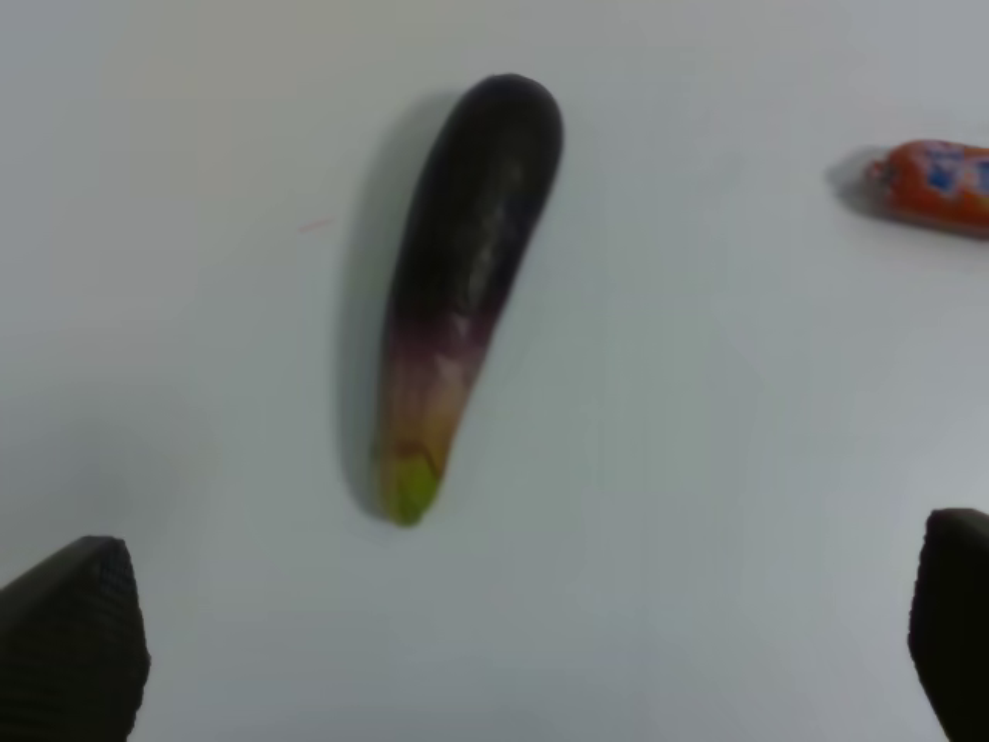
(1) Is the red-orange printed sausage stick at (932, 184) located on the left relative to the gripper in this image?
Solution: nope
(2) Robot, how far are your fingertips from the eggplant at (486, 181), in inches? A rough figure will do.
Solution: 8
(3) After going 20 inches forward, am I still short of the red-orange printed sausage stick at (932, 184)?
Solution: nope
